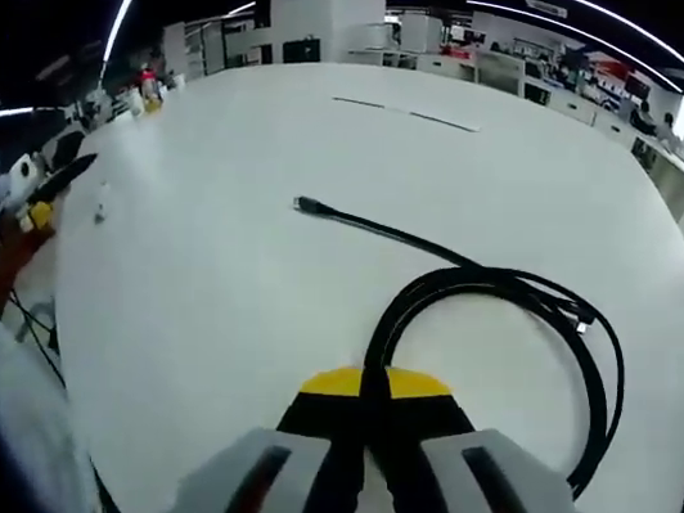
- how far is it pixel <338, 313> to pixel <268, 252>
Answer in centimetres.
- Just about 7.4 centimetres.
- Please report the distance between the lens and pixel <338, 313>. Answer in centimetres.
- I'd say 15.6 centimetres.
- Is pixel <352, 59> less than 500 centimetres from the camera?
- yes
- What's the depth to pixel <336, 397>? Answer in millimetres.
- 85 millimetres or so.
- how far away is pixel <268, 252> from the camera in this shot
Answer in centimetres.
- 19.5 centimetres, roughly.
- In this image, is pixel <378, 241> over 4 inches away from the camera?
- yes
